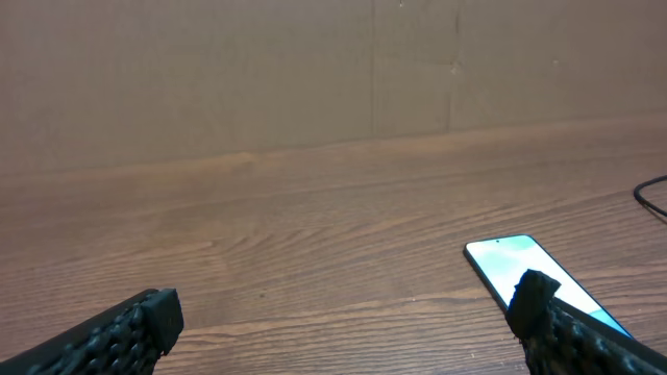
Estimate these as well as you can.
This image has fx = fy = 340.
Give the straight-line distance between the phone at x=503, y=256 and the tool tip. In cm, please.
Approximately 29.7 cm
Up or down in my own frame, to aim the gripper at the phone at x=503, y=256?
Down
